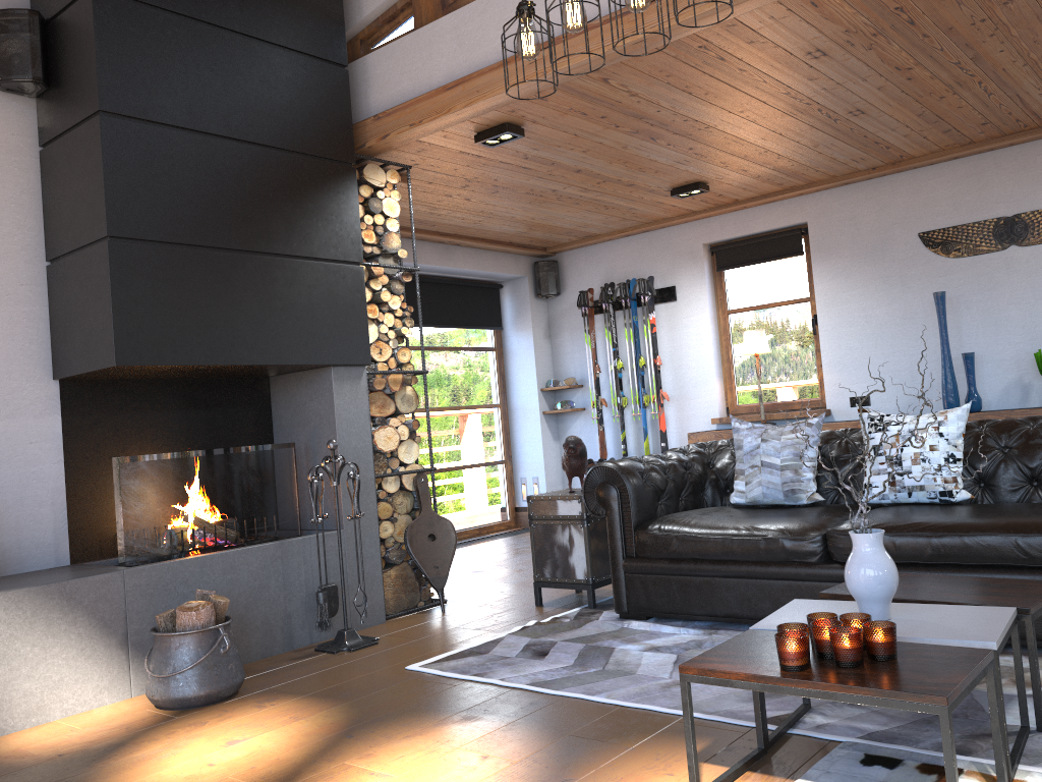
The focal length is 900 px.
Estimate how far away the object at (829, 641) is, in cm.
226.0
